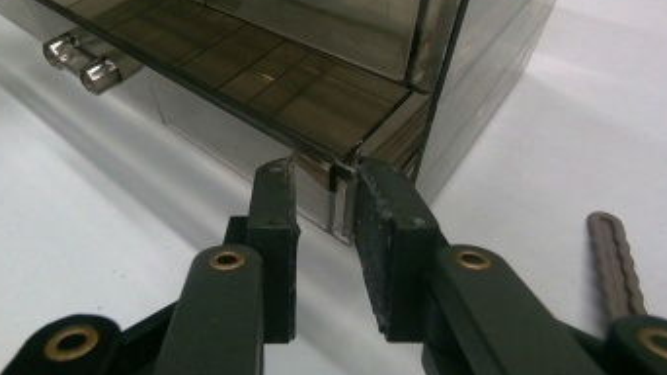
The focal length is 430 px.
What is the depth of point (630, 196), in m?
0.164
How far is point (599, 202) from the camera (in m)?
0.163
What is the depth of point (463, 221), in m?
0.161
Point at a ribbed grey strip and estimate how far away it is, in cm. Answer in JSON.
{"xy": [615, 266], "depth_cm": 14.1}
